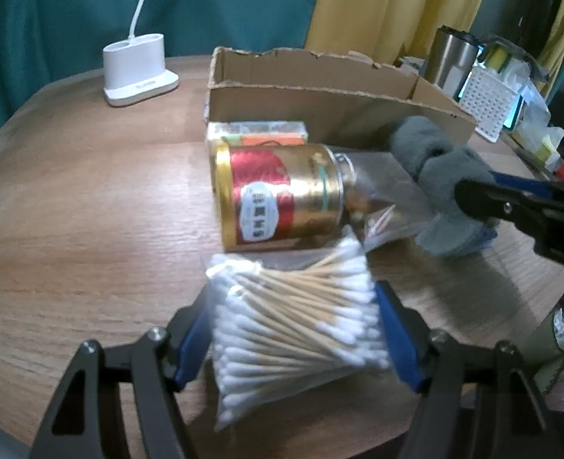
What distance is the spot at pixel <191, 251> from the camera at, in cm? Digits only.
14.4
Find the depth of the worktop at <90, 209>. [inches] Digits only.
5.9
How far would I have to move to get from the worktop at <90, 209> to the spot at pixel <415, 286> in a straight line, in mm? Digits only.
235
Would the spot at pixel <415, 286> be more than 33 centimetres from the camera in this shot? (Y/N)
N
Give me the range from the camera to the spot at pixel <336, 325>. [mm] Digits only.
93
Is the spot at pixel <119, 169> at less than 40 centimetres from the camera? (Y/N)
Y
